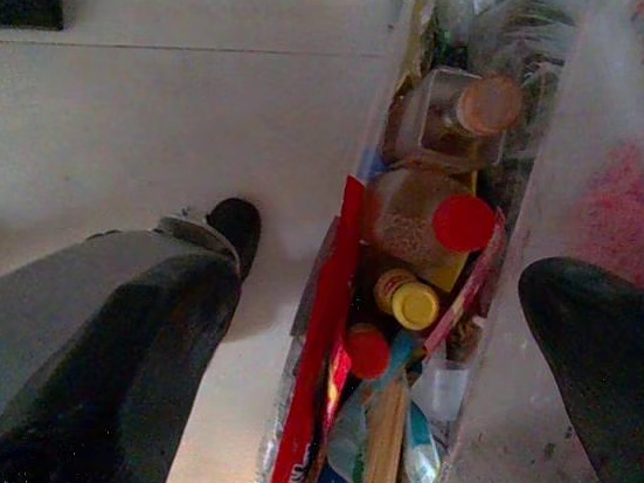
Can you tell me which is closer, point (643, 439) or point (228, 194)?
point (643, 439)

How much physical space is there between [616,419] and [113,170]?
0.624 meters

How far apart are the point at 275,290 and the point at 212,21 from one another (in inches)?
14.24

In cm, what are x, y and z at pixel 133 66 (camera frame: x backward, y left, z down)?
(-58.7, 23.5, -22.0)

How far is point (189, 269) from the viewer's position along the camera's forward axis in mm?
87

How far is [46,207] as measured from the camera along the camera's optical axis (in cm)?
59.7

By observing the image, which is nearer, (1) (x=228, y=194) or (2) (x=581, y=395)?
(2) (x=581, y=395)

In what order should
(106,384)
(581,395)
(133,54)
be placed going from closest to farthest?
(106,384), (581,395), (133,54)

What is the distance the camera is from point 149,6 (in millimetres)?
582

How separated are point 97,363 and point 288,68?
601 mm

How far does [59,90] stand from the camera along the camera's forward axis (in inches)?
22.83

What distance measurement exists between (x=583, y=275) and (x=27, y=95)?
2.180 feet

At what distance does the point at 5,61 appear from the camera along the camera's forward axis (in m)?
0.567

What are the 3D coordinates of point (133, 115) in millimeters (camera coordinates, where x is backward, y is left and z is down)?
(-595, 237, -160)

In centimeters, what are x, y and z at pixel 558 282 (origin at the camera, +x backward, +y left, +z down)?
(-8.7, -4.4, 0.8)

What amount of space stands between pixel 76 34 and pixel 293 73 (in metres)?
0.269

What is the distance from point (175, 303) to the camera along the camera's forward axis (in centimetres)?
7.5

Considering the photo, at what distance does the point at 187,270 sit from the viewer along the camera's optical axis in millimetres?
86

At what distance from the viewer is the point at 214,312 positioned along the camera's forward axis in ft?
0.315

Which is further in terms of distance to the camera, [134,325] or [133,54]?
[133,54]

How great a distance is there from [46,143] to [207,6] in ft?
0.865

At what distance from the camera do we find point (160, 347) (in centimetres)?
7.0

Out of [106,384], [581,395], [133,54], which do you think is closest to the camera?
[106,384]
